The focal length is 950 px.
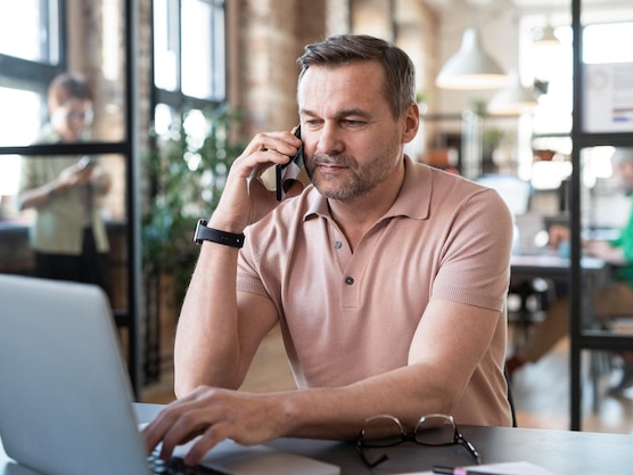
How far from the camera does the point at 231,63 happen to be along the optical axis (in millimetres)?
7474

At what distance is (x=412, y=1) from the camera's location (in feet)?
38.6

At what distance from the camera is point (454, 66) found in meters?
6.22

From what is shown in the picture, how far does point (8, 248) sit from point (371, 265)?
2659mm

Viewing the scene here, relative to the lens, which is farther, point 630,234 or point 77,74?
point 77,74

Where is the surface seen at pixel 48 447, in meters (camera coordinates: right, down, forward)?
(-0.34, 0.27, 1.20)

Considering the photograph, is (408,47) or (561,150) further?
(408,47)

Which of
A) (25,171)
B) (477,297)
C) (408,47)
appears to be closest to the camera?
(477,297)

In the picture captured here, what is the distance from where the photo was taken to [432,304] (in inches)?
66.6

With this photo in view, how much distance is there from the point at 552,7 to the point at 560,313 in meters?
8.38

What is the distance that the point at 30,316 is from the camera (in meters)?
1.07

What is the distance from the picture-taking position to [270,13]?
300 inches

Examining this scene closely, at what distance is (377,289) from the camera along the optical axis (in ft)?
5.95

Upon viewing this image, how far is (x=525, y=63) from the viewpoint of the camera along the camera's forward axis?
42.7 ft

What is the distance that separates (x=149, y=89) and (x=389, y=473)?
4987 millimetres

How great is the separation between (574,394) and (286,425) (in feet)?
7.43

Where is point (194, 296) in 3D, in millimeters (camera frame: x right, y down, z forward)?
(-239, 116, 1849)

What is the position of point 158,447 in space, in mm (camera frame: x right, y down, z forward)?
(-221, 294, 1327)

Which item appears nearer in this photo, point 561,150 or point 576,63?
point 576,63

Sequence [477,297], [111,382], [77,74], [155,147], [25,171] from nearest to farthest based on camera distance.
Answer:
[111,382]
[477,297]
[25,171]
[77,74]
[155,147]

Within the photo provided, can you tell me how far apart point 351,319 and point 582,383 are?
1833mm

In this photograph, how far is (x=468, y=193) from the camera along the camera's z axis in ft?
6.05

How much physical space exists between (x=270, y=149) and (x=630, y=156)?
6.02 ft
